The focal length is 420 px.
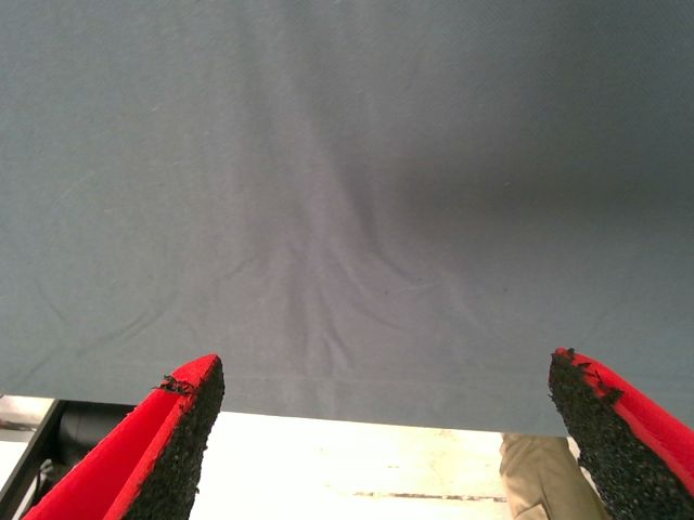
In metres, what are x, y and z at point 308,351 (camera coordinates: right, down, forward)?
(-0.027, 0.059, 0.254)

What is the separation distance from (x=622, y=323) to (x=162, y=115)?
0.830ft

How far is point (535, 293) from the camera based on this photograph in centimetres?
21.8

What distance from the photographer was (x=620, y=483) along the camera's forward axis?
0.07 meters

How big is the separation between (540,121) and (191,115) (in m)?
0.14

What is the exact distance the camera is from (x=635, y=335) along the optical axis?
0.763 ft

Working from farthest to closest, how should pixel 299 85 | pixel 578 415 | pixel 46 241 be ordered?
pixel 46 241 → pixel 299 85 → pixel 578 415

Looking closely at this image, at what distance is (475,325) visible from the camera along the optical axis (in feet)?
0.77

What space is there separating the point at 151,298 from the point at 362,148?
0.15m

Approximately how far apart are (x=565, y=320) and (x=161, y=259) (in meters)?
0.22

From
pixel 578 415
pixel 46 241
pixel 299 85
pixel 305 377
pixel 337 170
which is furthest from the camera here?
pixel 305 377

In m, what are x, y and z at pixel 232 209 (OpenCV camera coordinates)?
(-0.056, -0.021, 0.195)

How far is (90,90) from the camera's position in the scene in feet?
0.54

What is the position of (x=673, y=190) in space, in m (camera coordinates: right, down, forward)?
(0.139, -0.028, 0.179)

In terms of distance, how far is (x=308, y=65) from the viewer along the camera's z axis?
15.5cm

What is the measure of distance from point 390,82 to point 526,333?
159 mm

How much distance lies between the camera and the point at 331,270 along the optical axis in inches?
8.47

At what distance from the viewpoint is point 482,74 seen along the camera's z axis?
0.507ft

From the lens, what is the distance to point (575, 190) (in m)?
0.18

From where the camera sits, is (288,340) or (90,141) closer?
(90,141)

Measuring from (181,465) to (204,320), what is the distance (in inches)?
7.01

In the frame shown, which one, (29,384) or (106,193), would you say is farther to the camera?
(29,384)

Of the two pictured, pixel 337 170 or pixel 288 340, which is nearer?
pixel 337 170
